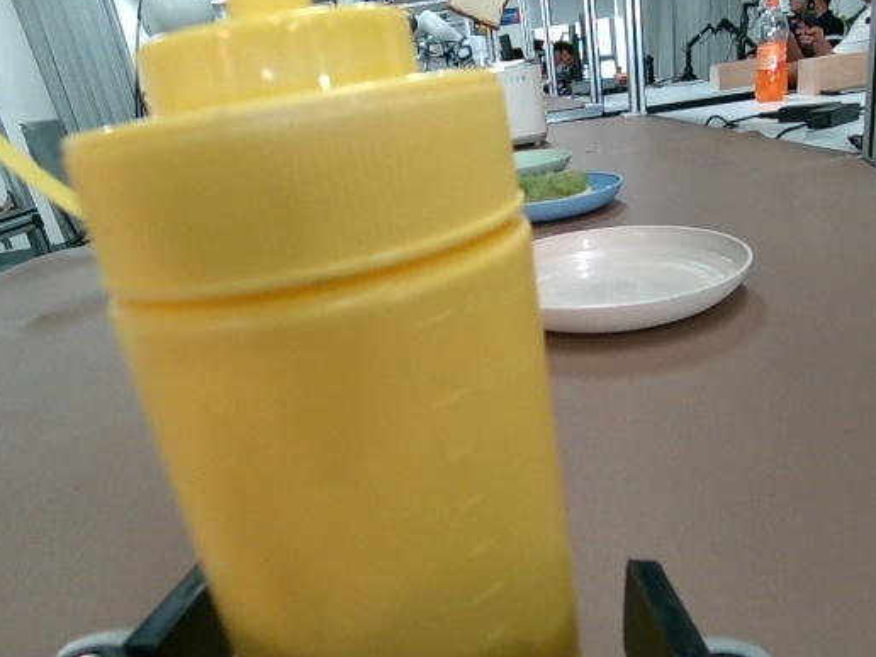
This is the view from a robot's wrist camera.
[request] Measure the gap from the fingertips to the bottle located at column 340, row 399. In centimeters, please. A rough figure will do. Just the number.
[reply] 10
